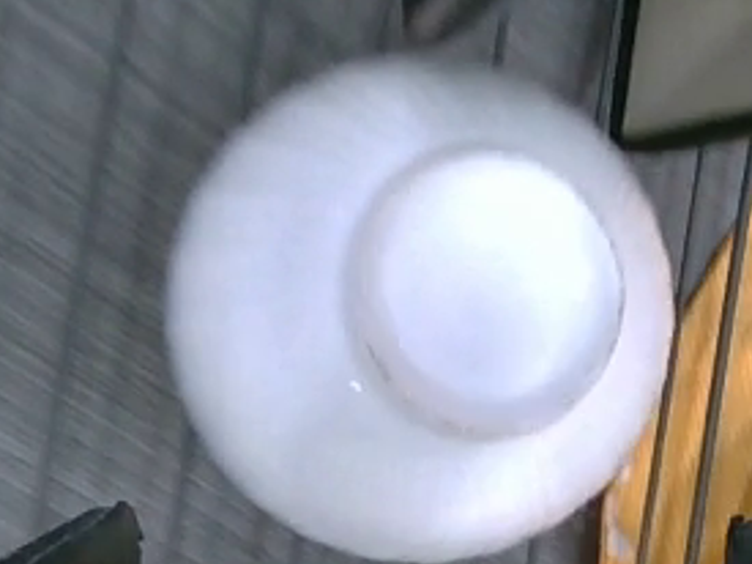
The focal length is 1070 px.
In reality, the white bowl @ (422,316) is 10.7 cm wide.
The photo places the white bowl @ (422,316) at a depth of 20.3 cm.
